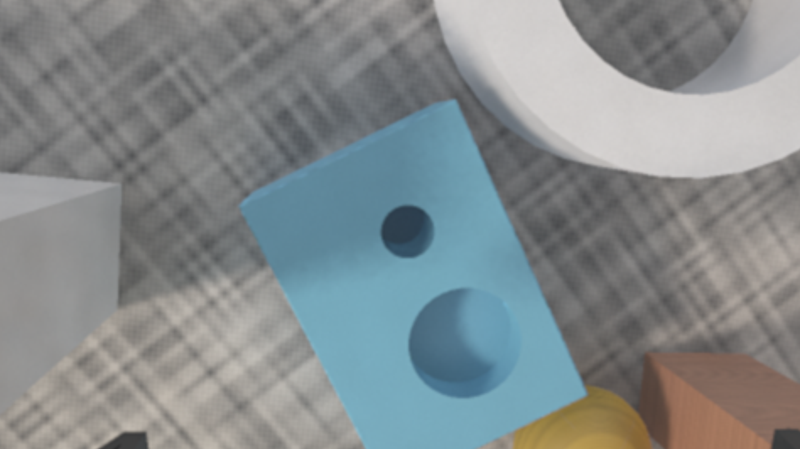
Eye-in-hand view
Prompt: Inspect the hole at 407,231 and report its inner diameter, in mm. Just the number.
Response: 13

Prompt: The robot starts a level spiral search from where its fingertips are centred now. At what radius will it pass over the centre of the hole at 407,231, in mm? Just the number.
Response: 28

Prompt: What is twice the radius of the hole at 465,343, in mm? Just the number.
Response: 29

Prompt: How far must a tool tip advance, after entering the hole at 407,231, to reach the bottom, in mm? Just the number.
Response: 25

